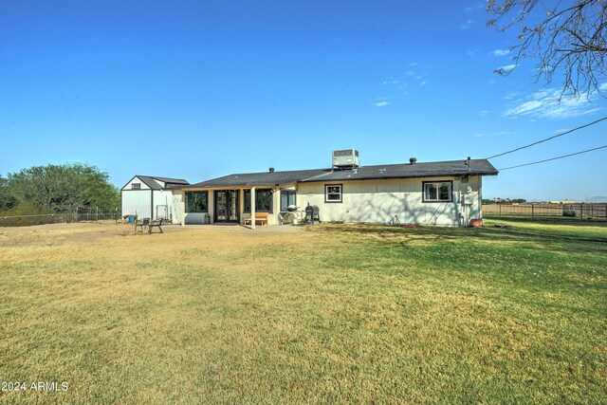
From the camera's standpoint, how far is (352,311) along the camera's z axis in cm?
413

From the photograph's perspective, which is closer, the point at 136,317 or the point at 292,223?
the point at 136,317

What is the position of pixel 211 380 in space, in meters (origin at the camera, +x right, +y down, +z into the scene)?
(-0.75, 1.45, 2.58)

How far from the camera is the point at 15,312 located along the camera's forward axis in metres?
4.19

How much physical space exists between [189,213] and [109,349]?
18.7m

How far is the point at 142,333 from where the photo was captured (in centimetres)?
350

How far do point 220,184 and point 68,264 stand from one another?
43.6ft

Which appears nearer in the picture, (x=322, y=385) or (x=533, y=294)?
(x=322, y=385)

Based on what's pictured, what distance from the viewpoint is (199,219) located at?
20797 mm

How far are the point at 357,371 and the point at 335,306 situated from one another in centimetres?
161

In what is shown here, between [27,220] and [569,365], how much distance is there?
27.4 m

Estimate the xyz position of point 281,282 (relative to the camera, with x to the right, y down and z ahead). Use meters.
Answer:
(-0.40, 1.42, 5.63)

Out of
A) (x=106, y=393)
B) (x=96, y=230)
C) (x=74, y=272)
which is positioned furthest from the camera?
(x=96, y=230)

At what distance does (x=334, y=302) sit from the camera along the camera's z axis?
450 centimetres

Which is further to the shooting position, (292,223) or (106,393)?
(292,223)

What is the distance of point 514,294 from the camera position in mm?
4785

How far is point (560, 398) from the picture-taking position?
2.29 m

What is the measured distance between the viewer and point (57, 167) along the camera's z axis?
3145 cm

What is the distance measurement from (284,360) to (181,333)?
1.32 m

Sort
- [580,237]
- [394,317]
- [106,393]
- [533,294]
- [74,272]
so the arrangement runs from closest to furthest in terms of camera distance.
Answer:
[106,393], [394,317], [533,294], [74,272], [580,237]

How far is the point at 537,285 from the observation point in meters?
5.27

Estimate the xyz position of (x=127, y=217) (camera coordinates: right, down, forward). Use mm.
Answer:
(-13720, 1183, 24672)

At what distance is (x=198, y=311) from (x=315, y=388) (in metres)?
2.26
